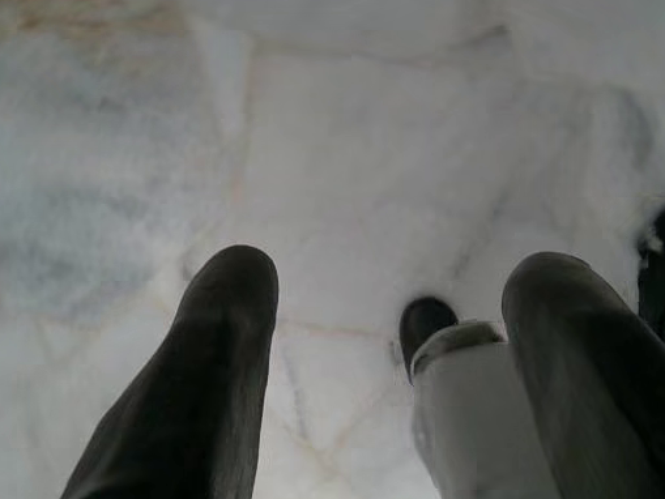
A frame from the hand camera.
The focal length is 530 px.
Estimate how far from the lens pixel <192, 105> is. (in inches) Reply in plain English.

About 24.5 inches from the camera.

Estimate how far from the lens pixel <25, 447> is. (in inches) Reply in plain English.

About 27.2 inches from the camera.

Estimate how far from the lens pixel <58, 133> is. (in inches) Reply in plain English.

About 25.3 inches from the camera.

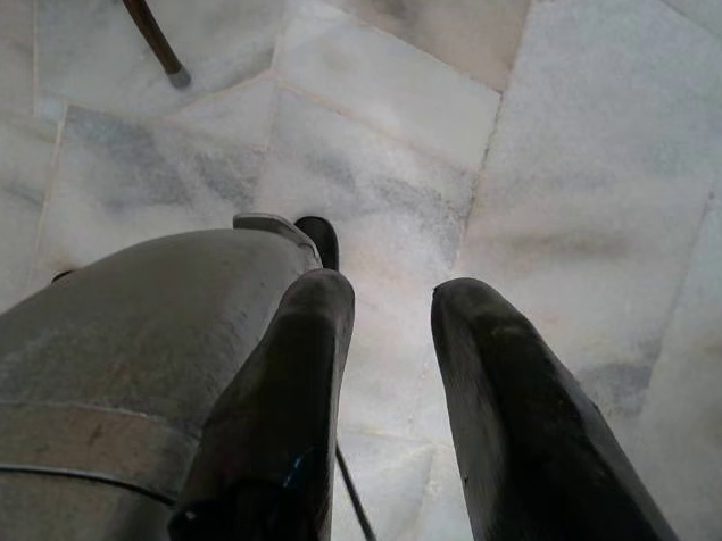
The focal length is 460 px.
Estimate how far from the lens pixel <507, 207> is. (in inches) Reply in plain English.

About 24.5 inches from the camera.

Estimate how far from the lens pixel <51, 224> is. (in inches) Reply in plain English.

About 23.9 inches from the camera.

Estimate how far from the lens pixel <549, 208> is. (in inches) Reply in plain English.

About 24.6 inches from the camera.

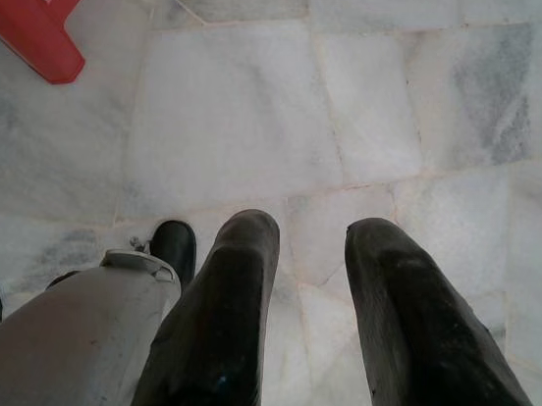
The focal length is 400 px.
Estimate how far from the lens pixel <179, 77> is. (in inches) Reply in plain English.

About 25.1 inches from the camera.

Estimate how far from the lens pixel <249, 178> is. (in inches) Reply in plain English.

About 25.7 inches from the camera.

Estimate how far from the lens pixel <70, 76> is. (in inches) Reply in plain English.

About 23.8 inches from the camera.

